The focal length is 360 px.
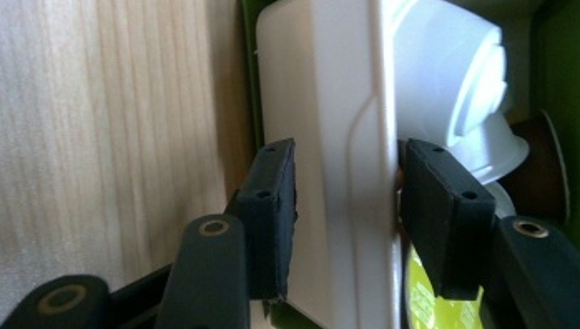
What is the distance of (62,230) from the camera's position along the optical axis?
82mm

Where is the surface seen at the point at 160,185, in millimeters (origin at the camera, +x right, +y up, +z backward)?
(-37, -6, -107)

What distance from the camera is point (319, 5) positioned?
0.271ft

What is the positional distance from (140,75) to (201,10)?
3.7 centimetres

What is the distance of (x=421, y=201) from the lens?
0.079 meters

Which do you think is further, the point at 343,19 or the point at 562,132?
the point at 562,132

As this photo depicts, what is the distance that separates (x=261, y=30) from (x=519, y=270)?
117 mm

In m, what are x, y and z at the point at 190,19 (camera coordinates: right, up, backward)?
(-0.032, 0.047, -0.116)

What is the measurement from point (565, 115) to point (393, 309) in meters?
0.121

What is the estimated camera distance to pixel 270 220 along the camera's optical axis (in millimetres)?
71

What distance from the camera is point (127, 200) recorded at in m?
0.096

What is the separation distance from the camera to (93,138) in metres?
0.088

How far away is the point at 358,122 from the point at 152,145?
58 millimetres

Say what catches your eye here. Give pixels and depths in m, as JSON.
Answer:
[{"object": "yellow lid", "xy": [439, 321], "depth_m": 0.098}, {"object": "white pod", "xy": [447, 80], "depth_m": 0.111}]

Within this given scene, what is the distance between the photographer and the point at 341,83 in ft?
0.276

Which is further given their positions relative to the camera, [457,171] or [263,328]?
[263,328]

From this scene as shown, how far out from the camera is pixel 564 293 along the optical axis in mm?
48

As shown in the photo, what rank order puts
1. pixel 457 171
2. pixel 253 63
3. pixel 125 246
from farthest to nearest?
pixel 253 63 → pixel 125 246 → pixel 457 171
